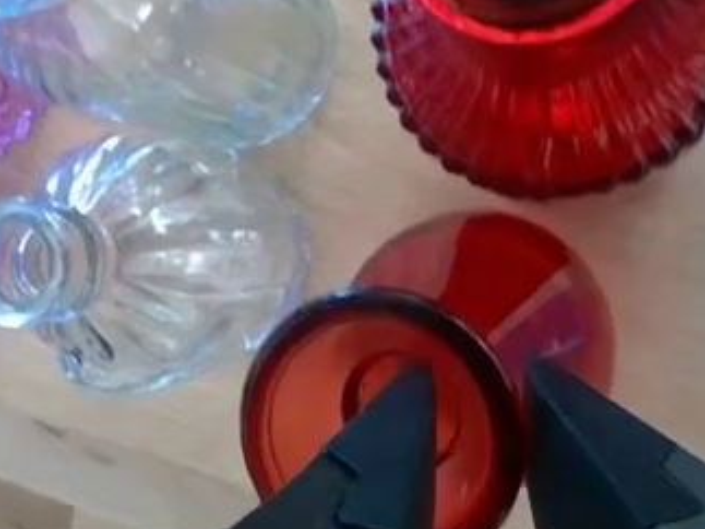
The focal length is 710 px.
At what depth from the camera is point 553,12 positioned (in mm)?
78

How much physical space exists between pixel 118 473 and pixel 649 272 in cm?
33.6

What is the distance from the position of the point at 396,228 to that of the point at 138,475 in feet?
0.908

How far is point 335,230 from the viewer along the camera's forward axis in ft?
0.699

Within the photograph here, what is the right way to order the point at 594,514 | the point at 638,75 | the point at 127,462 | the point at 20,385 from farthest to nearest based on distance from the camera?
1. the point at 127,462
2. the point at 20,385
3. the point at 638,75
4. the point at 594,514

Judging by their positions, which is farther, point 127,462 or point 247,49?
point 127,462

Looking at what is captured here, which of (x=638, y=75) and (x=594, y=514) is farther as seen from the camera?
(x=638, y=75)

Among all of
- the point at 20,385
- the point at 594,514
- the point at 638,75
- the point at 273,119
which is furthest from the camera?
the point at 20,385

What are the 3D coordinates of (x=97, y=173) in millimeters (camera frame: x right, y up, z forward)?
(-59, 21, 171)

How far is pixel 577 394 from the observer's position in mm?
88

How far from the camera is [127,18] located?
0.459 ft

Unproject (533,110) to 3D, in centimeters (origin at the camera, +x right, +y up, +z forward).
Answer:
(2.6, 2.2, 9.9)

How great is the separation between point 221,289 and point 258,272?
1.6cm

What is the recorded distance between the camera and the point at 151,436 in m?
0.236

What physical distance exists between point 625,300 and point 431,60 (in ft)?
0.356

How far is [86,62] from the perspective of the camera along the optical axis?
0.473 ft

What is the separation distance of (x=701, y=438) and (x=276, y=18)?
154mm

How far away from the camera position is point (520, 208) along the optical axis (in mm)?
192

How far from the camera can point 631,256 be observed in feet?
0.605

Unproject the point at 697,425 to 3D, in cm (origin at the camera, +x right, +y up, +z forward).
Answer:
(9.2, -4.3, 18.0)

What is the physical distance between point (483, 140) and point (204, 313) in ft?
0.324

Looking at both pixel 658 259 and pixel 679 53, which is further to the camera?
pixel 658 259

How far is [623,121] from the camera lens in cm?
9.7
